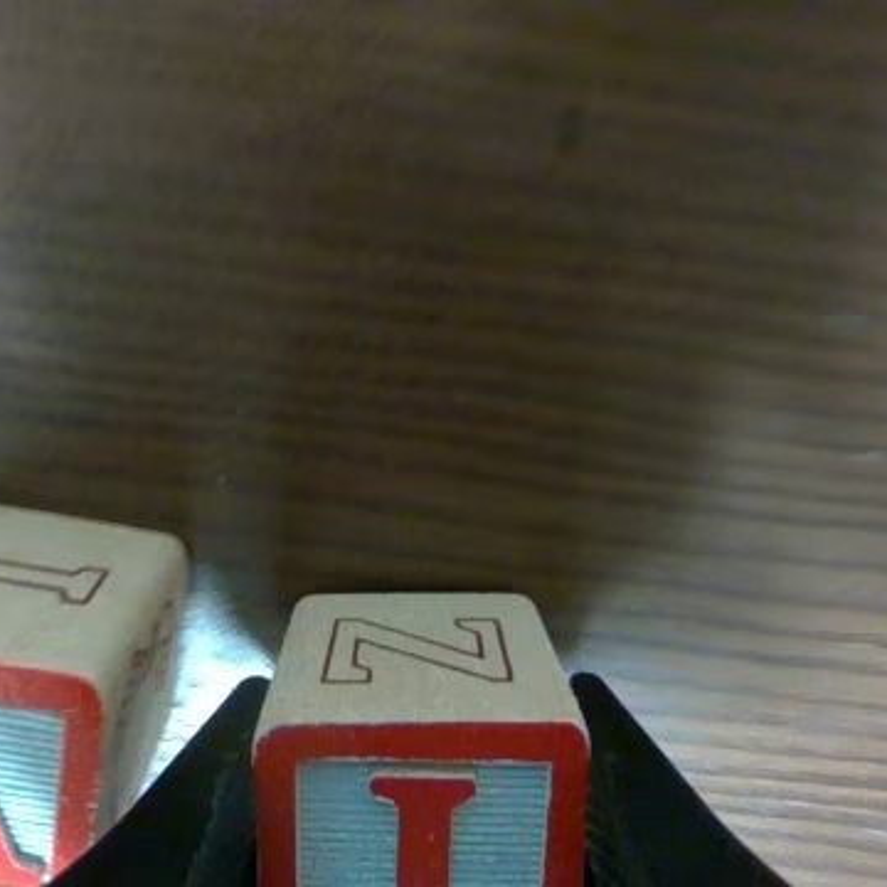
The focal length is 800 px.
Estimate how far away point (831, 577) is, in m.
0.101
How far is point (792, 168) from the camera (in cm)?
8.6
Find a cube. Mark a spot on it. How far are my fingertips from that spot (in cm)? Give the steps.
Where the fingertips would meet: at (393, 727), depth ≈ 9.5 cm
Cube: at (420, 747), depth ≈ 7.0 cm
Ahead = object depth − fingertip depth = 7.0 − 9.5 = -2.5 cm
Right of the fingertips ≈ 0.3 cm
Down from the fingertips ≈ -0.7 cm
Straight-line distance = √(ahead² + right² + down²) = √((-2.5)² + 0.3² + (-0.7)²) = 2.6 cm
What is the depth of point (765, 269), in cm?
8.9
